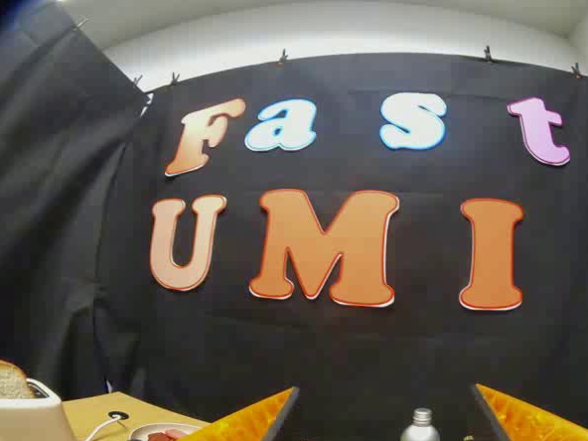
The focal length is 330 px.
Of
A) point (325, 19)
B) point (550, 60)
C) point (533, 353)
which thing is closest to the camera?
point (533, 353)

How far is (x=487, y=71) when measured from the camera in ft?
2.976

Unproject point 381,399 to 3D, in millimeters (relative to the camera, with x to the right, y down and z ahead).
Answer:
(184, 490, 647)

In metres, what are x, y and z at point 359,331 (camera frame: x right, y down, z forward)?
(0.147, 0.304, 0.729)

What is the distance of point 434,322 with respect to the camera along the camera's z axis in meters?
0.674

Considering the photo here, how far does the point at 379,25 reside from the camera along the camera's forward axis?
48.48 inches

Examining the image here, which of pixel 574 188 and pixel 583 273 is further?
pixel 574 188

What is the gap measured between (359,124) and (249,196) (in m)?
0.410

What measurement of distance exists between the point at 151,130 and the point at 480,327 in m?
1.505

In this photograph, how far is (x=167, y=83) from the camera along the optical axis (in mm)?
1485

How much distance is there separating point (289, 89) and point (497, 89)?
0.726 meters

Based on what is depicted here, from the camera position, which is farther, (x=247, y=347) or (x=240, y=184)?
(x=240, y=184)

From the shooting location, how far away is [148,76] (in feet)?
5.250

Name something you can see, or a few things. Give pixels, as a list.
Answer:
- cream toaster [27,429]

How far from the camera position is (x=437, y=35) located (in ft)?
3.669

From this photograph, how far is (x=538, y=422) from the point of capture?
6.8 cm

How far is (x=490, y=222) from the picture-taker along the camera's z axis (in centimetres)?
71.7

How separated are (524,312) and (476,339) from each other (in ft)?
0.486
